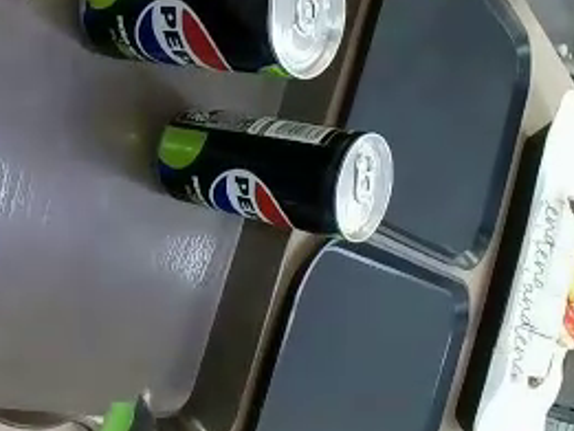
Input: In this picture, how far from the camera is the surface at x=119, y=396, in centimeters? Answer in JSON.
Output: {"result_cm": 44.1}
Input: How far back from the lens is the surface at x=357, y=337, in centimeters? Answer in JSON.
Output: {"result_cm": 65.8}
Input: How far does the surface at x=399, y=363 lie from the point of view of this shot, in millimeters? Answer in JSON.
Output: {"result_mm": 730}
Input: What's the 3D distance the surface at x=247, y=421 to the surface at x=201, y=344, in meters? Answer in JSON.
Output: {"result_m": 0.096}
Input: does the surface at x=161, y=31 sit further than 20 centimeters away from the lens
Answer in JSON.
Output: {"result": true}
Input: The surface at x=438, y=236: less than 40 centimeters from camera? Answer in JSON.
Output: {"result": false}
